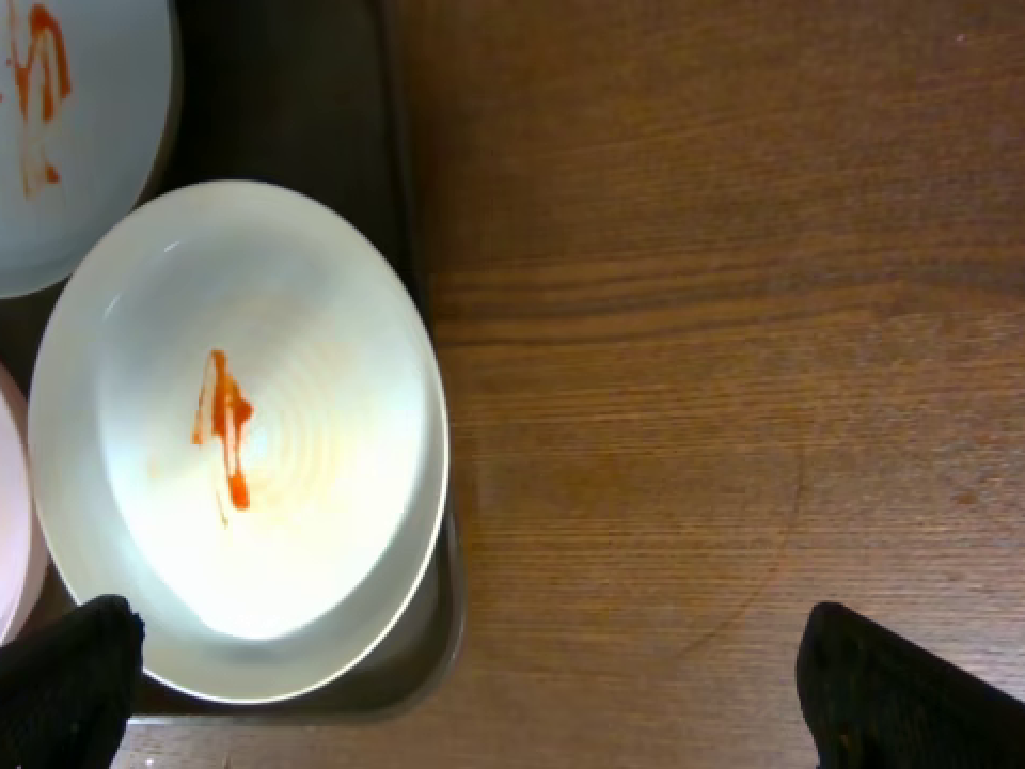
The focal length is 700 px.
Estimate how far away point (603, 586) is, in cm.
23.8
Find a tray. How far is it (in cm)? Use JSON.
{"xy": [293, 116], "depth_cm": 27.4}
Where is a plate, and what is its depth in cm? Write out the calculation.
Pixel: (242, 417)
Opposite edges: (239, 182), (239, 701)
Size in pixels = 701 - 182 = 519 px
Real size ~ 18.5 cm
Depth = focal length * real size / size in pixels = 700 * 18.5 / 519 = 25.0 cm
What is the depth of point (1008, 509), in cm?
20.6
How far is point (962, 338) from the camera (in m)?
0.211
